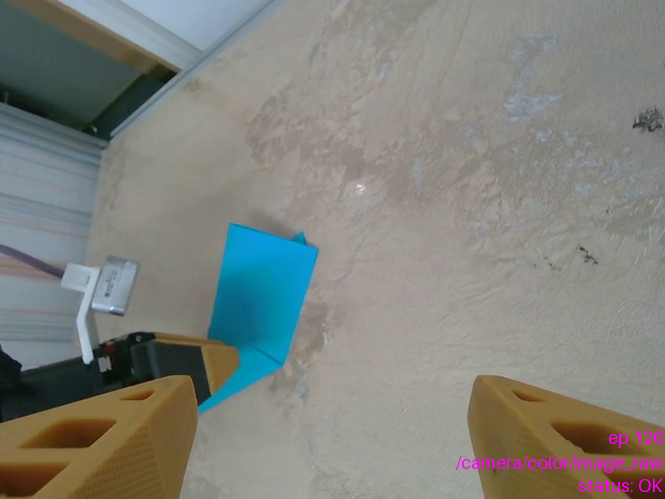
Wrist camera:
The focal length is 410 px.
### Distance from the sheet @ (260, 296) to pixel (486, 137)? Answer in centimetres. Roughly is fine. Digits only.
22

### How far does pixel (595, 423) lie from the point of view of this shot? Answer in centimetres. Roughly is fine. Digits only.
7

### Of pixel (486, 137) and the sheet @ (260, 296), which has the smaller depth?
pixel (486, 137)

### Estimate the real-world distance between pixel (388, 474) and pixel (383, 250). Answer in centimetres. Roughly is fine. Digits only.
15

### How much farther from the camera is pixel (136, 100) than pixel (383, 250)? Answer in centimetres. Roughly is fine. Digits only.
47

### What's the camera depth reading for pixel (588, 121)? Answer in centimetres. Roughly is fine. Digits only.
22

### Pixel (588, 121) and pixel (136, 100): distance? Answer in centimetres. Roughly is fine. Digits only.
77

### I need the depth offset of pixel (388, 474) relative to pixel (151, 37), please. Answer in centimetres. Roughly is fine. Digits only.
-36

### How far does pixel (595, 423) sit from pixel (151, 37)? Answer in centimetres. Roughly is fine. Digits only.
72

